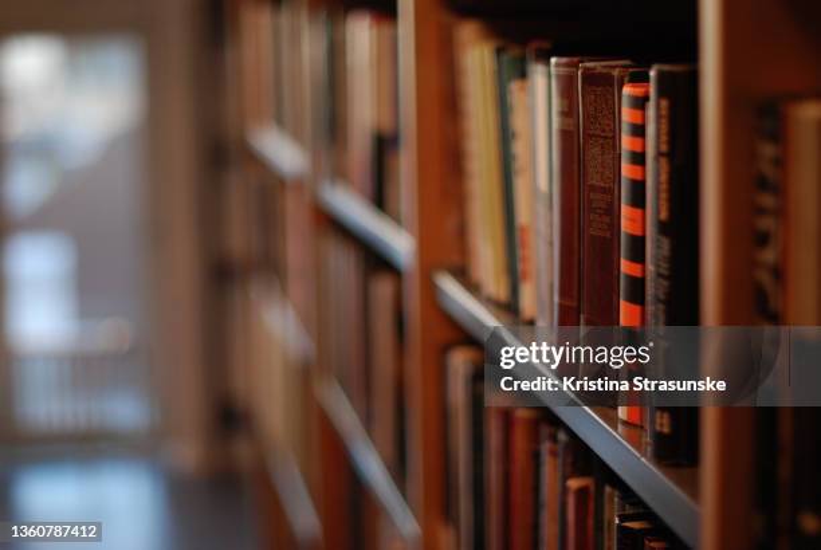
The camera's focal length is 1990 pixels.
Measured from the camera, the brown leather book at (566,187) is 56.9 in away.
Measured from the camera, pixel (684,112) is 47.2 in away.
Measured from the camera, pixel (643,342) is 51.7 in away.
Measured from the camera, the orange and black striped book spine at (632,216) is 50.6 in away.
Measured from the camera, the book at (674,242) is 48.2 in away.
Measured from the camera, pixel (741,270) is 43.8 in away.
